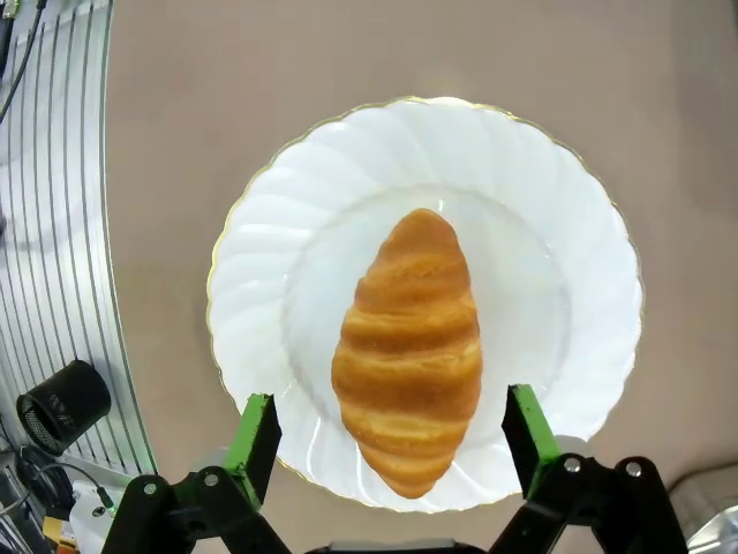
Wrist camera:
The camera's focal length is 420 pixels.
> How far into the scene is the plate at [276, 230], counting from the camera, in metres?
Approximately 0.193 metres.
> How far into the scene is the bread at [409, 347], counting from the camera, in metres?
Approximately 0.164 metres.
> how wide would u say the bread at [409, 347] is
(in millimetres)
63 millimetres, roughly.
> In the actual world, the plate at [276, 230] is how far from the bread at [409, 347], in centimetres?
It comes to 8.4 centimetres.
